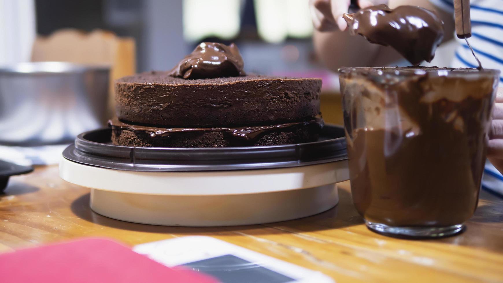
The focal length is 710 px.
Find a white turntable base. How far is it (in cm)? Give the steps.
Position in the image: (210, 194)
Edge pixels: (61, 176), (337, 194)
Apparent size = √((337 − 61)² + (194 − 176)²) = 277 px
Physical size ≈ 23.0 cm
Depth = focal length × physical size / apparent size = 710 × 23.0 / 277 = 59.0 cm
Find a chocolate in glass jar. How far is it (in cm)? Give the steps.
Position in the image: (416, 145)
Edge pixels: (412, 236), (421, 69)
Apparent size = √((421 − 412)² + (236 − 69)²) = 167 px
Physical size ≈ 12.4 cm
Depth = focal length × physical size / apparent size = 710 × 12.4 / 167 = 52.7 cm
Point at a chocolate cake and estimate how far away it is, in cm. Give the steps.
Position in the image: (214, 104)
Edge pixels: (116, 104), (319, 104)
Apparent size = 319 − 116 = 203 px
Physical size ≈ 17.9 cm
Depth = focal length × physical size / apparent size = 710 × 17.9 / 203 = 62.6 cm
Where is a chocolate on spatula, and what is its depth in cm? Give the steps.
Position in the image: (399, 30)
Edge pixels: (343, 16), (441, 40)
Apparent size = √((441 − 343)² + (40 − 16)²) = 101 px
Physical size ≈ 8.1 cm
Depth = focal length × physical size / apparent size = 710 × 8.1 / 101 = 56.9 cm
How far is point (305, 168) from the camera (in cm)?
58.4
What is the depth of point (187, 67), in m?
0.658
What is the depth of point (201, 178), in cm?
56.7
